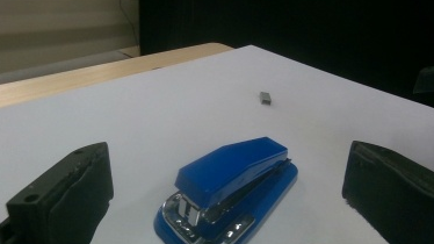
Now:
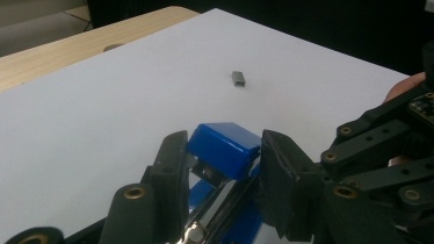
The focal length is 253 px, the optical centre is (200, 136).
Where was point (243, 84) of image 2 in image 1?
[269, 102]
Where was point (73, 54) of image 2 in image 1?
[125, 72]
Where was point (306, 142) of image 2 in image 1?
[325, 153]
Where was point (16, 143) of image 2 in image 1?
[76, 127]
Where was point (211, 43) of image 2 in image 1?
[243, 70]
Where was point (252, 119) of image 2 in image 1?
[274, 130]
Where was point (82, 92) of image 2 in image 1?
[130, 97]
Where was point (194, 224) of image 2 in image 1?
hidden
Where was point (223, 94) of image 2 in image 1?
[249, 109]
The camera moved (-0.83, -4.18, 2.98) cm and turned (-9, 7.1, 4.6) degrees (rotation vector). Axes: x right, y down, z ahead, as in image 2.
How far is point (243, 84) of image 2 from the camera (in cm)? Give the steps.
Match in image 1: (269, 102)
Lens distortion: small
Corrected for the turn = (269, 102) rotated by (9, -7.1, -4.6) degrees = (233, 57)
Parallax in y = 57 − 84 = -27 px
Pixels from centre = 57 − 136 = -79 px
Depth = (focal length × move down − pixels from centre × move ahead) / parallax = (253 × (-4.18) − (-79) × 2.98) / (-27) = (-1057.54 − (-235.42)) / (-27) = -822.12 / (-27) = 30.4 cm
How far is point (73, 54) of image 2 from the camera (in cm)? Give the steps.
Match in image 1: (125, 72)
Lens distortion: small
Corrected for the turn = (125, 72) rotated by (9, -7.1, -4.6) degrees = (77, 32)
Parallax in y = 32 − 54 = -22 px
Pixels from centre = 32 − 136 = -104 px
Depth = (focal length × move down − pixels from centre × move ahead) / parallax = (253 × (-4.18) − (-104) × 2.98) / (-22) = (-1057.54 − (-309.92)) / (-22) = -747.62 / (-22) = 34.0 cm
